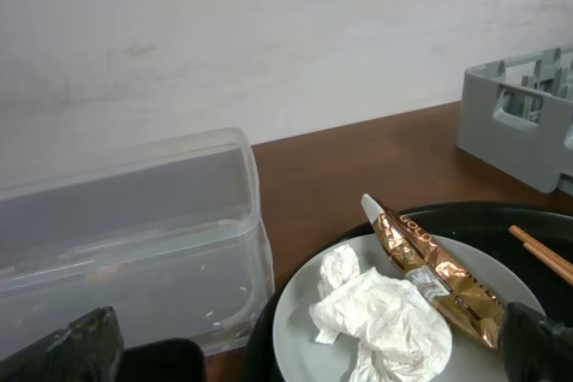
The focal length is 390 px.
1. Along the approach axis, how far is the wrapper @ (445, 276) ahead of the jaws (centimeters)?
16.6 centimeters
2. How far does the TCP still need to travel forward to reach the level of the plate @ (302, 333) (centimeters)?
14.2 centimeters
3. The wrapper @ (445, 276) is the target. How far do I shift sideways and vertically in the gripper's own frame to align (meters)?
right 0.101 meters; down 0.118 meters
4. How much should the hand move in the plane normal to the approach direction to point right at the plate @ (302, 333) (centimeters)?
left 0.8 centimeters; down 15.2 centimeters
